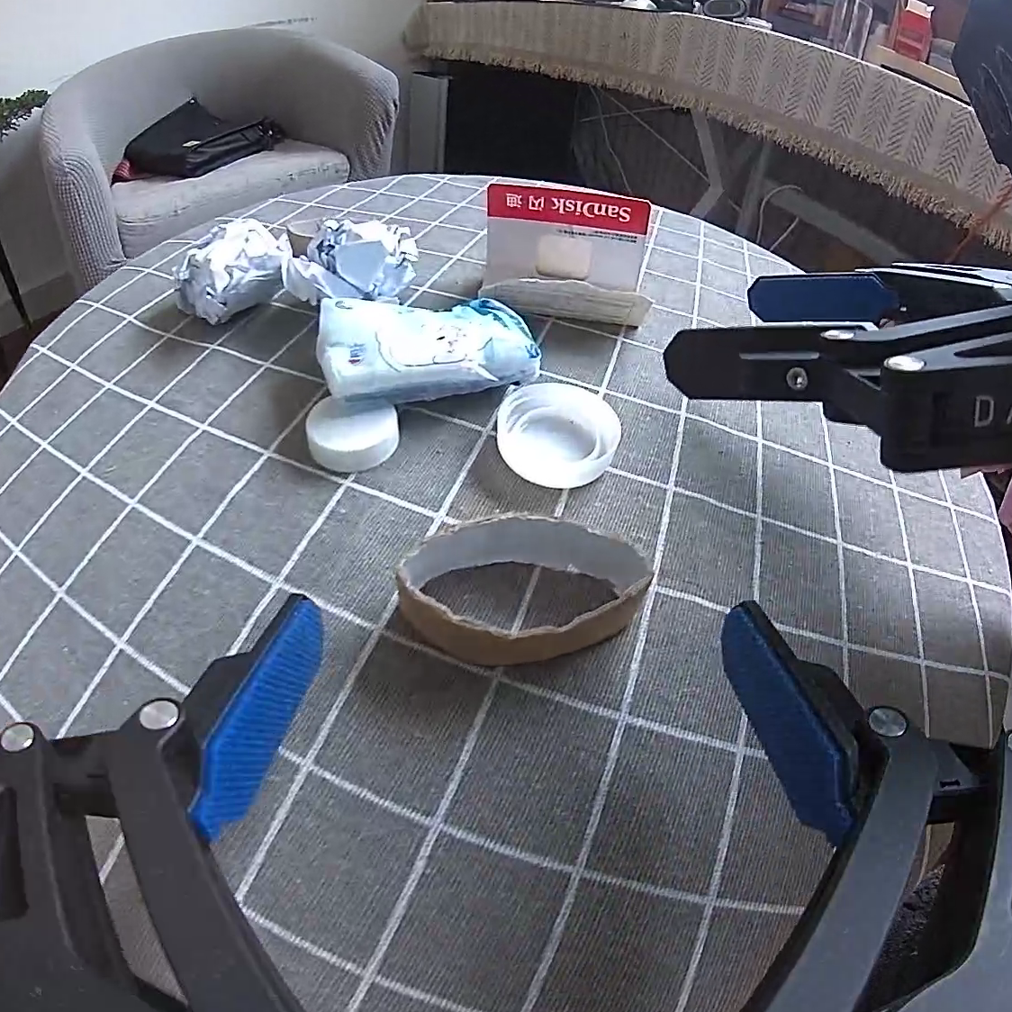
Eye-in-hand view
<question>narrower than 0.01 m, the white ribbed plastic bottle cap at (x=350, y=438)? Yes or no?</question>
<answer>No</answer>
<question>Estimate depth: the white ribbed plastic bottle cap at (x=350, y=438). [meters]</question>
<answer>0.169</answer>
